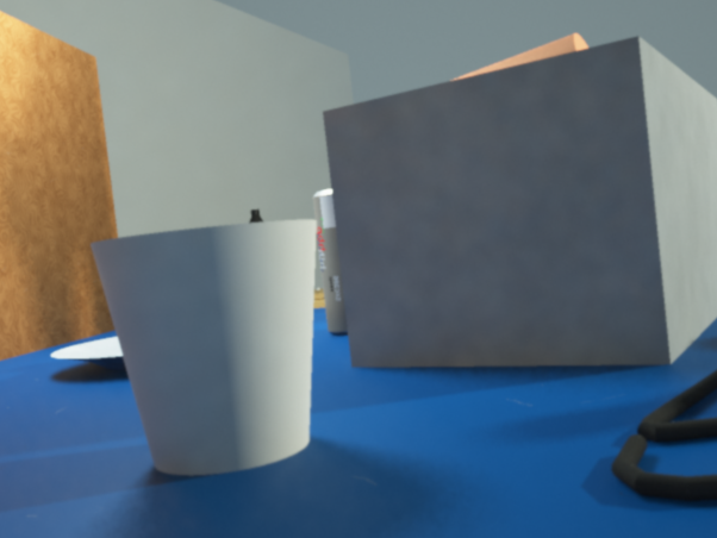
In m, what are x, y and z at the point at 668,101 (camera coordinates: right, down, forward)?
(0.183, -0.099, 0.438)

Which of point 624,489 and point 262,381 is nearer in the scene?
point 624,489

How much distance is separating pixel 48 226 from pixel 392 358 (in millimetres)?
627

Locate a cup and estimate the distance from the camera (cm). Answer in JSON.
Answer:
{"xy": [216, 339], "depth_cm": 27.0}

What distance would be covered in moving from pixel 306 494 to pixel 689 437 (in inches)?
5.13

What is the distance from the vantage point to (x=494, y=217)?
431mm

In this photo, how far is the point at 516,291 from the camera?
0.428 metres

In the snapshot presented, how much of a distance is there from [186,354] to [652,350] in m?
0.247

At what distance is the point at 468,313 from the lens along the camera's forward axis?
445 mm

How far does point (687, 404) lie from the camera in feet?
0.943

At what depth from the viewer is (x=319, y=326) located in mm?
793

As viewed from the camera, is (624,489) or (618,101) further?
(618,101)

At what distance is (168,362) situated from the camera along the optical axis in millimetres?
273

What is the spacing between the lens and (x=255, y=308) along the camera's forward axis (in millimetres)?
274

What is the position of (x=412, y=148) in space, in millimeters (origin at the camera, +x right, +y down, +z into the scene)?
(33, -74, 456)

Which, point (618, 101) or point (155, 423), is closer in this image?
point (155, 423)

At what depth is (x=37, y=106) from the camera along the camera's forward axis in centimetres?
94.4

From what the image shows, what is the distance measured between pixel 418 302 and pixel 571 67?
0.163 m
